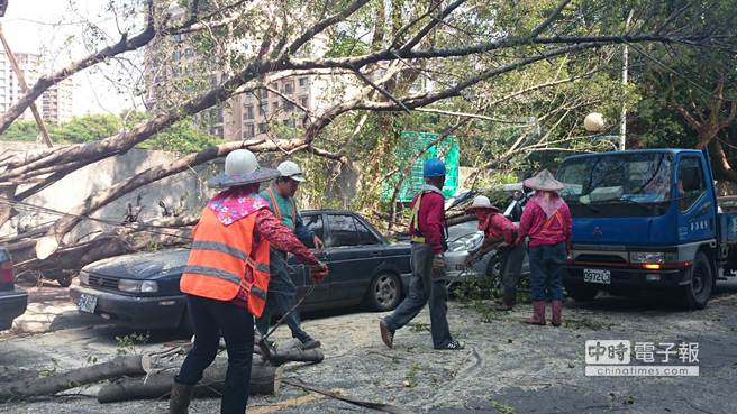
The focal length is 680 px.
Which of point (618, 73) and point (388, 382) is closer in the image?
point (388, 382)

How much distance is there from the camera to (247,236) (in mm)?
4004

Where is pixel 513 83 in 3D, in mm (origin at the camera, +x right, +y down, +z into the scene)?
(2749, -2335, 12766)

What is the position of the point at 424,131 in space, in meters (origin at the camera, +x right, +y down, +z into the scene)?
(1.07, -1.45, 13.03)

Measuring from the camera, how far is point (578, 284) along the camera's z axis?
30.5ft

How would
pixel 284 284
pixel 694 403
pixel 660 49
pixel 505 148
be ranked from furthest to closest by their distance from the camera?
1. pixel 505 148
2. pixel 660 49
3. pixel 284 284
4. pixel 694 403

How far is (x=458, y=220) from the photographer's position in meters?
12.0

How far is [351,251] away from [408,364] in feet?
9.22

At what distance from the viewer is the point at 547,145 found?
50.0 feet

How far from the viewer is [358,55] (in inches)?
422

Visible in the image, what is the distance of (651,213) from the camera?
8.42 m

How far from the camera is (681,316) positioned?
8633 millimetres

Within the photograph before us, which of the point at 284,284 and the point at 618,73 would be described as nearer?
the point at 284,284

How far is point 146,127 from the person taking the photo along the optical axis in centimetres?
1022

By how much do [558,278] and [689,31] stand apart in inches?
145

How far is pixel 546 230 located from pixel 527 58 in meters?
2.64

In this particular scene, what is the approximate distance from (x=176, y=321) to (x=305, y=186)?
6.15 metres

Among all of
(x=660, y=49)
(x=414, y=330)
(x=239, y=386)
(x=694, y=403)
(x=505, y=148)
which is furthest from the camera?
(x=505, y=148)

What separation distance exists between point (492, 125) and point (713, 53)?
5.02m

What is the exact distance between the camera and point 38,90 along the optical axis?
1034 centimetres

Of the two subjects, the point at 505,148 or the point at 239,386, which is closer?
the point at 239,386

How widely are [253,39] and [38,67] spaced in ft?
10.6

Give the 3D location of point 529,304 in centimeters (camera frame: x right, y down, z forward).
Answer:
(233, 142, 978)
